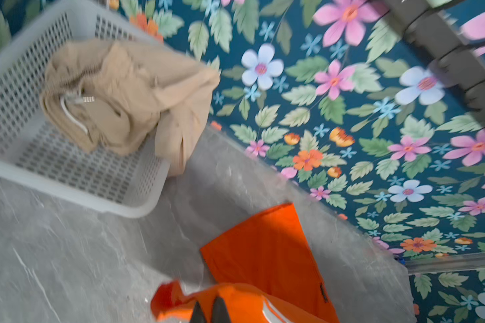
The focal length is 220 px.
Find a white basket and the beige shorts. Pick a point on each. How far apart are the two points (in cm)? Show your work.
White basket: pixel (9, 96), depth ~ 32.7 cm
Beige shorts: pixel (119, 93), depth ~ 41.5 cm
Offset in the image plane ~ 13.1 cm
Depth offset = 41.5 - 32.7 = 8.8 cm
Total distance = sqrt(offset in the image plane**2 + depth offset**2) = sqrt(13.1**2 + 8.8**2) = 15.8 cm
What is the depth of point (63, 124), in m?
0.390
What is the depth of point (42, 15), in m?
0.360
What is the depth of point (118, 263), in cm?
37.5
